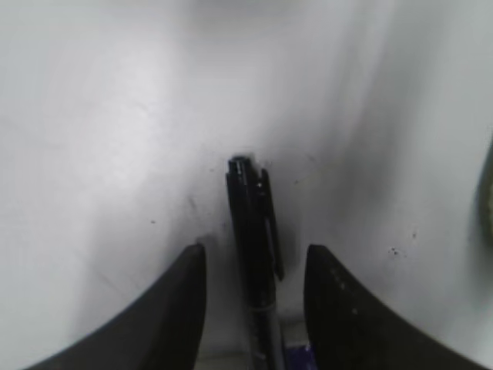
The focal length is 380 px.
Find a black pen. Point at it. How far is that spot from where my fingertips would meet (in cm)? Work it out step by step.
Where the fingertips would meet: pixel (255, 282), depth ~ 12.0 cm
Black pen: pixel (249, 189), depth ~ 13.4 cm
Forward = object depth - fingertip depth = 13.4 - 12.0 = 1.4 cm
Right of the fingertips ~ -0.2 cm
Down from the fingertips ~ -2.9 cm
Distance = sqrt(forward**2 + right**2 + down**2) = sqrt(1.4**2 + (-0.2)**2 + (-2.9)**2) = 3.2 cm
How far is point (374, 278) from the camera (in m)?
0.15
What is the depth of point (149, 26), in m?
0.13
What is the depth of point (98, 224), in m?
0.14
